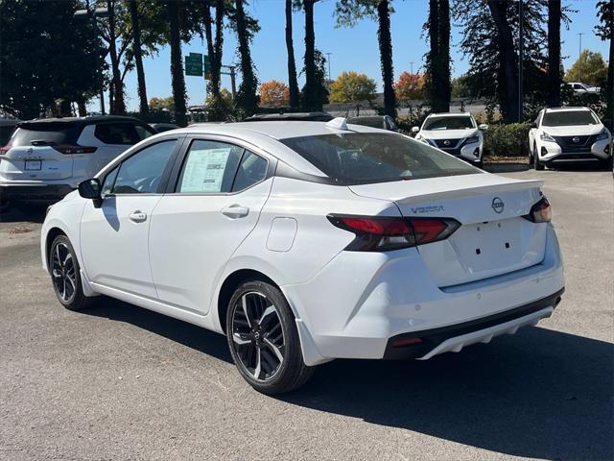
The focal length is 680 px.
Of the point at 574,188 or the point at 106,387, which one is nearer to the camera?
the point at 106,387

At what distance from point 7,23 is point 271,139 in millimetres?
28930

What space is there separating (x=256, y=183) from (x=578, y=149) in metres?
14.6

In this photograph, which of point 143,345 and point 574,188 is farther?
point 574,188

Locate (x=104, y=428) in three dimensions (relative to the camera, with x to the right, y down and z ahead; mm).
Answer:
(-1137, 1110, 3807)

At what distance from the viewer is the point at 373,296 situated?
351cm

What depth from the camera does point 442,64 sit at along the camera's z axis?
29.0 metres

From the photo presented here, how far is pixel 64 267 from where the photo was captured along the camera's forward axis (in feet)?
20.2

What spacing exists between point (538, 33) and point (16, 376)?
30.1m

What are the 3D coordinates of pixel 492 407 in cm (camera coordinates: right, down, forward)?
(108, 103, 394)

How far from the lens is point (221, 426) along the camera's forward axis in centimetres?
379

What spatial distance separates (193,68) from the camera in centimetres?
3619

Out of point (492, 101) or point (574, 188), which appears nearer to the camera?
point (574, 188)

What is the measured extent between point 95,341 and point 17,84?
27.3m

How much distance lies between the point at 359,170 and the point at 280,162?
0.49 metres

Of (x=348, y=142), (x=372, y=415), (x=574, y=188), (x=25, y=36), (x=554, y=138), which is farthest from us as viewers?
(x=25, y=36)

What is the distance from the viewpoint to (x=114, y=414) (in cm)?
399

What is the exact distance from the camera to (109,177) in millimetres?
5645

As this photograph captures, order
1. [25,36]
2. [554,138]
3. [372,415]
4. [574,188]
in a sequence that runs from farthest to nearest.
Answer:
[25,36] > [554,138] > [574,188] > [372,415]

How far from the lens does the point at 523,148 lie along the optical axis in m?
21.9

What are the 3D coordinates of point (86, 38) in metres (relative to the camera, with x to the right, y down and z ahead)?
(-10.28, -8.94, 31.72)

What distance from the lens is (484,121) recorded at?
29.7 metres

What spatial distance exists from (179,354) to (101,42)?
37.0 meters
